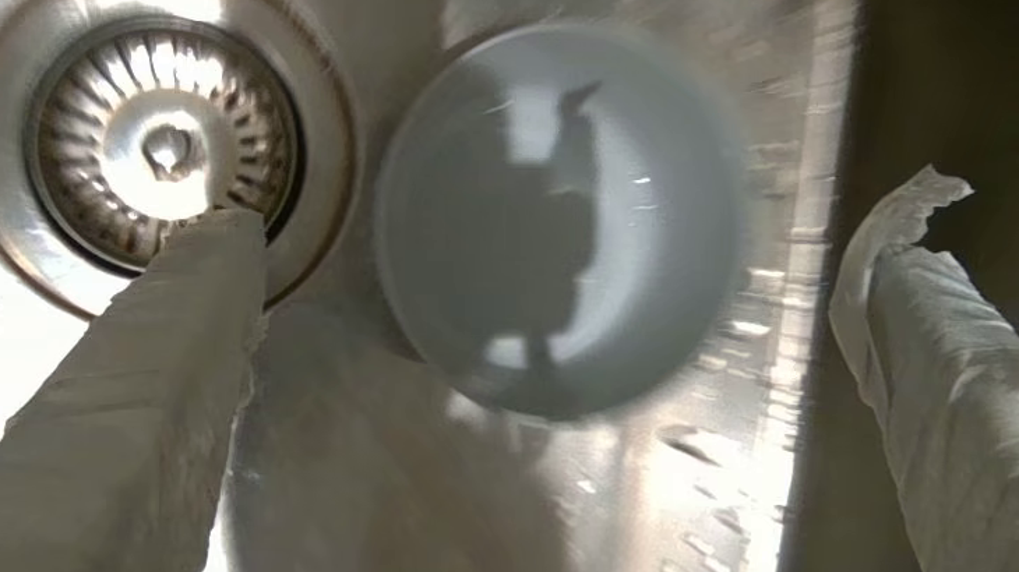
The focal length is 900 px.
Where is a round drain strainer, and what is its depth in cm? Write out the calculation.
Pixel: (165, 136)
Opposite edges: (33, 174), (292, 110)
Apparent span = sqrt((292 - 33)**2 + (174 - 110)**2) = 267 px
Physical span ~ 8.5 cm
Depth = focal length * physical span / apparent span = 900 * 8.5 / 267 = 28.7 cm
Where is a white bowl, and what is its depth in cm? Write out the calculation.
Pixel: (561, 212)
Opposite edges: (559, 24), (559, 417)
Apparent span = 417 - 24 = 393 px
Physical span ~ 14.3 cm
Depth = focal length * physical span / apparent span = 900 * 14.3 / 393 = 32.7 cm
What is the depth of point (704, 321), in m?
0.344
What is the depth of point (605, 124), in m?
0.331
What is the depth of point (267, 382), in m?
0.309
